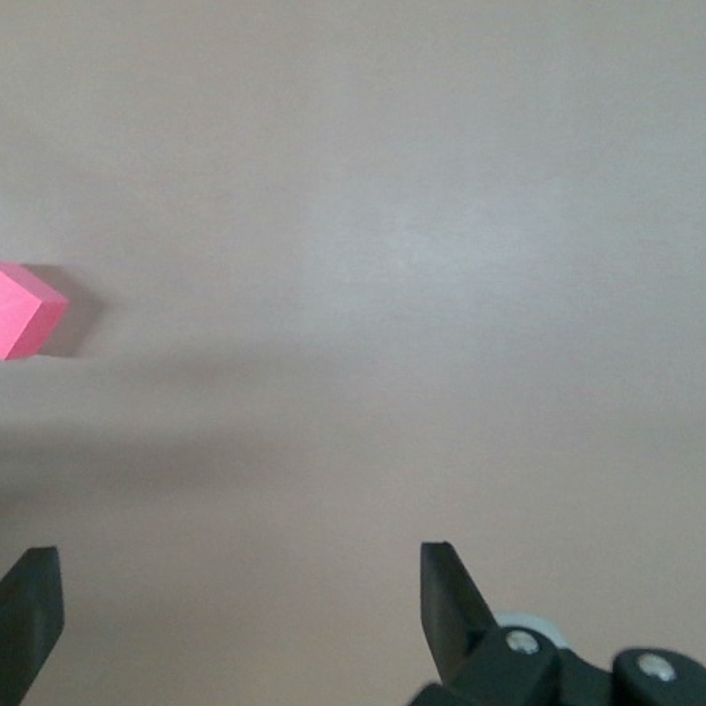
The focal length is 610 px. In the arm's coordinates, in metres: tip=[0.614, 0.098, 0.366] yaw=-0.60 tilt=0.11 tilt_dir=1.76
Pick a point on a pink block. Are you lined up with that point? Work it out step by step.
Pink block: pixel (7, 310)
Spot straight below the gripper: (301, 382)
Offset right in the image: about -0.226 m
Offset up in the image: about 0.067 m
Image right, in the arm's axes = (cos(yaw), sin(yaw)) = (cos(-0.60), sin(-0.60)) = (0.825, -0.565)
Image up, in the arm's axes = (-sin(yaw), cos(yaw)) = (0.565, 0.825)
Move = offset right * image right + offset up * image up = -0.226 * (0.825, -0.565) + 0.067 * (0.565, 0.825) = (-0.149, 0.183) m
Target = tip + move = (0.614, 0.098) + (-0.149, 0.183) = (0.465, 0.281) m
Distance to move = sqrt((-0.149)^2 + 0.183^2) = 0.236 m
Lined up (within 0.02 m)? 0.236 >= 0.02, so no
